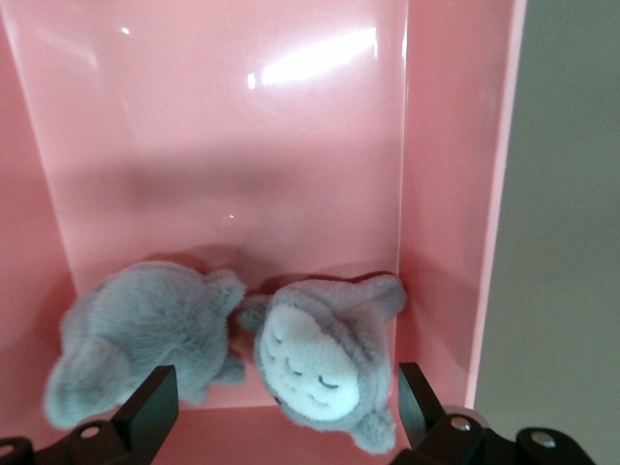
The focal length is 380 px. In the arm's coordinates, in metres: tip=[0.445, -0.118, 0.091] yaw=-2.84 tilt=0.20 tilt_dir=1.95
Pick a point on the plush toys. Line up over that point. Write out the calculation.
Plush toys: at (320, 358)
Going straight down, the gripper lands at: (290, 319)
Gap right in the image ≈ 0.015 m
Gap up in the image ≈ -0.014 m
Image right, in the arm's axes = (cos(yaw), sin(yaw)) = (cos(-2.84), sin(-2.84)) = (-0.955, -0.297)
Image up, in the arm's axes = (-sin(yaw), cos(yaw)) = (0.297, -0.955)
Move = gap right * image right + gap up * image up = 0.015 * (-0.955, -0.297) + (-0.014) * (0.297, -0.955) = (-0.018, 0.009) m
New position = tip + move = (0.445, -0.118) + (-0.018, 0.009) = (0.427, -0.109) m
Distance to move = sqrt((-0.018)^2 + 0.009^2) = 0.02012 m
Lined up before moving (within 0.02 m)? 0.02012 >= 0.02, so no
